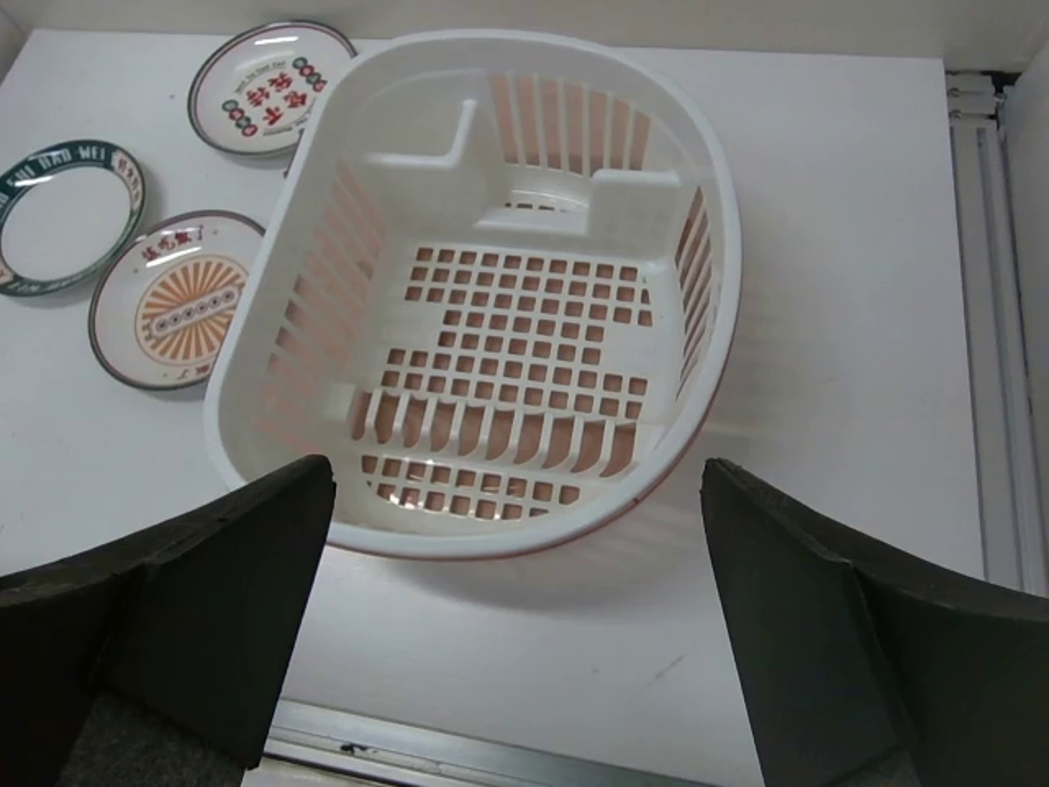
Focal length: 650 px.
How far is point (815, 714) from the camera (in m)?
0.087
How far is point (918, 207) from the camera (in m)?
0.596
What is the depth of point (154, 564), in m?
0.083
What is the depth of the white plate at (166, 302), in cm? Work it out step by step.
True size: about 19.3 cm
Edges: (132, 384), (201, 212)
Size in the image = sqrt((201 - 132)^2 + (384 - 212)^2) = 185 px
Depth = focal length * true size / size in the image = 650 * 19.3 / 185 = 67.8 cm
